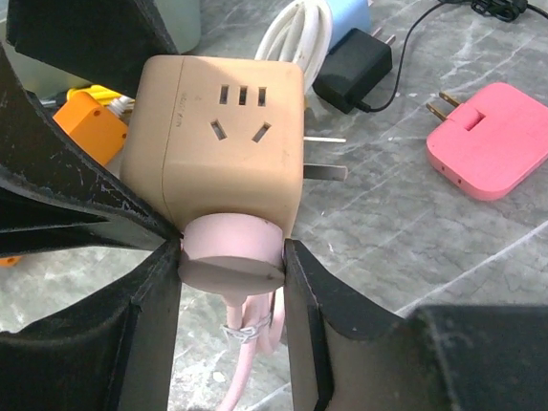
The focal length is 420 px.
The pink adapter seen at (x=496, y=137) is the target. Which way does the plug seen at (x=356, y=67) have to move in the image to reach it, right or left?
right
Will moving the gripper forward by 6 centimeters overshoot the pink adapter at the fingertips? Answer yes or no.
no
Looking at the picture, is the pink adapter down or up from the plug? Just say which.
down
